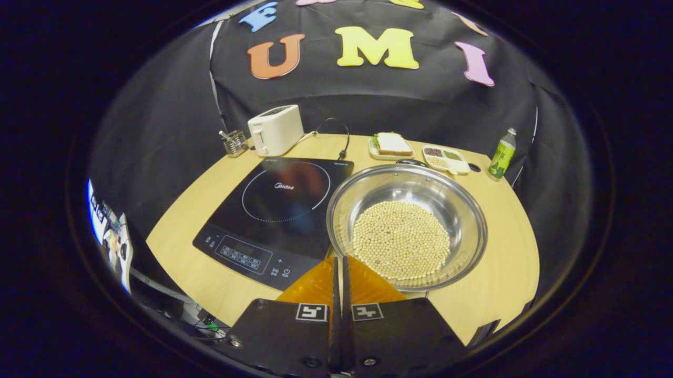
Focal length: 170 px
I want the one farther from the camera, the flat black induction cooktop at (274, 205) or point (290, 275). The flat black induction cooktop at (274, 205)
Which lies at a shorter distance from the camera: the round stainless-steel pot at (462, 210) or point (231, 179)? The round stainless-steel pot at (462, 210)
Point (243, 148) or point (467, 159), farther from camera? Point (243, 148)
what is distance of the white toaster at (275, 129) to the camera 479 mm
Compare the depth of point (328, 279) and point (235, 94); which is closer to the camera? Point (328, 279)
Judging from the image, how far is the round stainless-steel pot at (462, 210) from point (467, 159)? 370 mm
